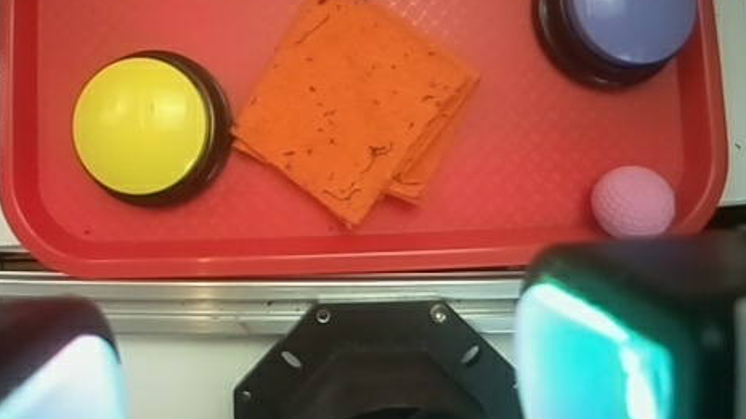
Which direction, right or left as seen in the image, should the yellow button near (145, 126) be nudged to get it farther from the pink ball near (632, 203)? left
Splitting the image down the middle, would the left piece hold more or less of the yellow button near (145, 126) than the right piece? more
